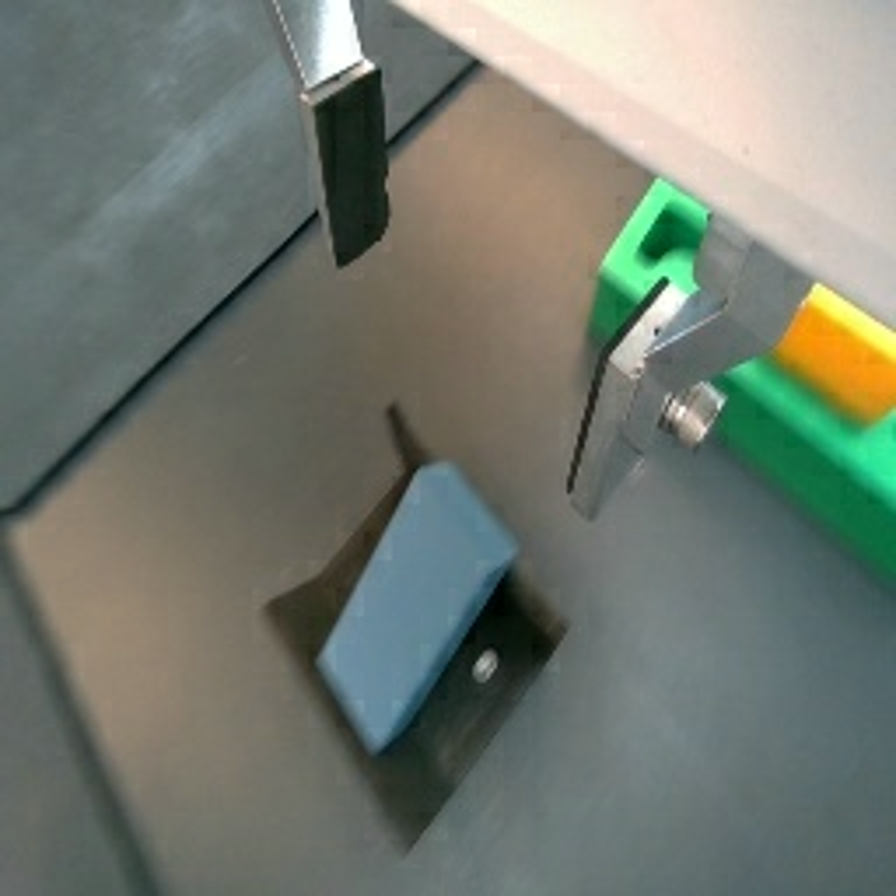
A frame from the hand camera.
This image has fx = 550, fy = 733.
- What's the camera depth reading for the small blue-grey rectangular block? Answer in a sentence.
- The camera sees the small blue-grey rectangular block at a depth of 246 mm.
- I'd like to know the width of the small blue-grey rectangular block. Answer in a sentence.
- From the image, the width of the small blue-grey rectangular block is estimated at 54 mm.
